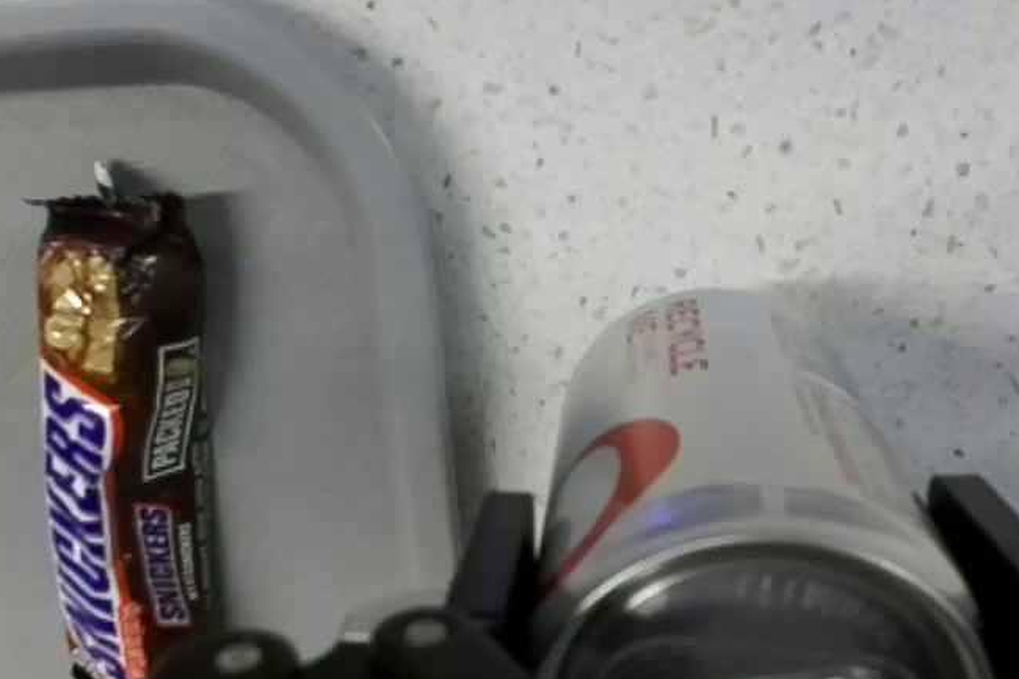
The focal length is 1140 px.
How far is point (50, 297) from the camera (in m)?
0.241
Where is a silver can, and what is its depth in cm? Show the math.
Position in the image: (754, 612)
Opposite edges: (544, 541), (936, 541)
Apparent size = 936 − 544 = 392 px
Physical size ≈ 4.9 cm
Depth = focal length × physical size ÷ apparent size = 1140 × 4.9 ÷ 392 = 14.2 cm
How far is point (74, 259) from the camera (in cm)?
23.6
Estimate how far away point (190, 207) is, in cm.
24.9
